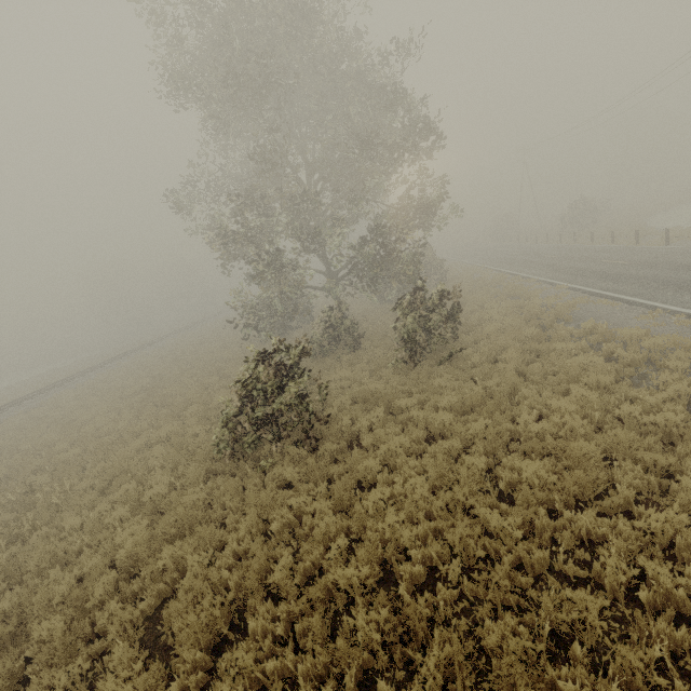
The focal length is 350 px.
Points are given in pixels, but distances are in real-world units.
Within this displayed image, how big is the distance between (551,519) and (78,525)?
10.8 m

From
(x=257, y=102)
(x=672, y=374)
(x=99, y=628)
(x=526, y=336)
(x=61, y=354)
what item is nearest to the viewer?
(x=99, y=628)

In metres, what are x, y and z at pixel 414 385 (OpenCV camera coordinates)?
(2.35, 1.39, 11.83)

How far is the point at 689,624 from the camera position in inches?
160

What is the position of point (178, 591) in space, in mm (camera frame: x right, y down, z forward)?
(-2827, 4163, 5855)

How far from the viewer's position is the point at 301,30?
49.6 ft

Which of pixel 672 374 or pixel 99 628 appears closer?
pixel 99 628

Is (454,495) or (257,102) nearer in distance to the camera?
(454,495)

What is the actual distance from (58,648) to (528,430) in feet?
30.9

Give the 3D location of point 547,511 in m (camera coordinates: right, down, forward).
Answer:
(3.52, 2.88, 6.01)

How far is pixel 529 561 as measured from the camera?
4992mm

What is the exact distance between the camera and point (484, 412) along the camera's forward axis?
838cm

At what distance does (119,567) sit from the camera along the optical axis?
710 centimetres

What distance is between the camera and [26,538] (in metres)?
9.02

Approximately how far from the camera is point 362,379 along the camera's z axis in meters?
13.4

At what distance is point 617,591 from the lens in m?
4.44

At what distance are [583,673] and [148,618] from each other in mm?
6596

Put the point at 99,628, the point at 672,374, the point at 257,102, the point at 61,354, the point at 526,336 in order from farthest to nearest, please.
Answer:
the point at 61,354
the point at 257,102
the point at 526,336
the point at 672,374
the point at 99,628

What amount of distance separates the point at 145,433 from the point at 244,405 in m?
6.74

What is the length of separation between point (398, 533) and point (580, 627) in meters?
2.66

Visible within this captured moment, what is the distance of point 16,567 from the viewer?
25.7ft

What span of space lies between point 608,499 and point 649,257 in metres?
19.3
